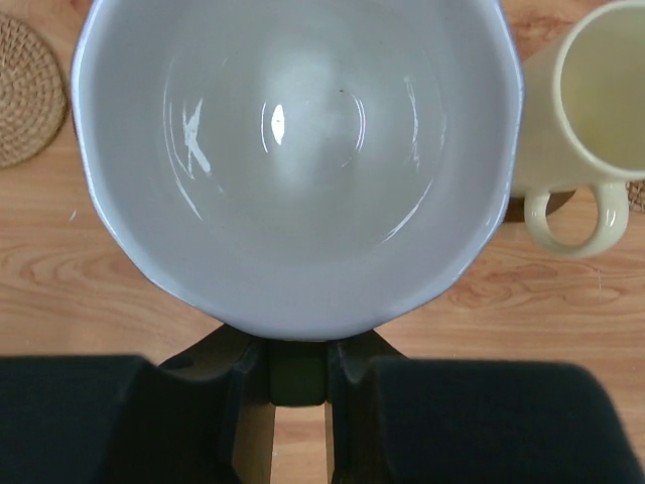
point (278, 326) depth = 3.4 inches
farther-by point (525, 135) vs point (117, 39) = 5.1 inches
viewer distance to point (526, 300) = 11.0 inches
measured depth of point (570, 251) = 8.4 inches
